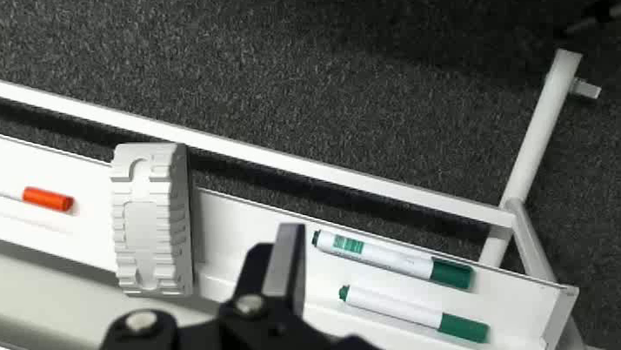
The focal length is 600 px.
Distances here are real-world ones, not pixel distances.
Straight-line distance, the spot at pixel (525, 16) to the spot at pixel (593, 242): 45.2 centimetres.
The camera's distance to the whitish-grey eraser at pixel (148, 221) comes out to 49.6 centimetres.
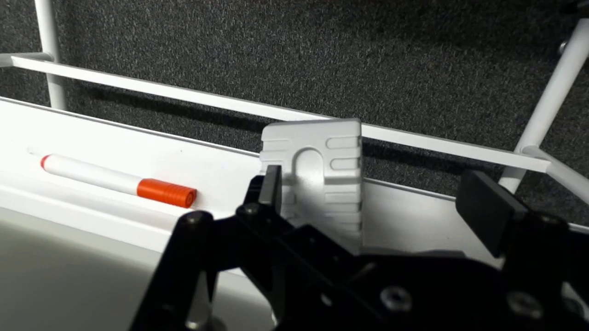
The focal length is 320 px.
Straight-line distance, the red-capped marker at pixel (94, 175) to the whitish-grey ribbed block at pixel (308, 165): 19.6 centimetres.
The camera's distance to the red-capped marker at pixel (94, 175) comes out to 26.1 centimetres.
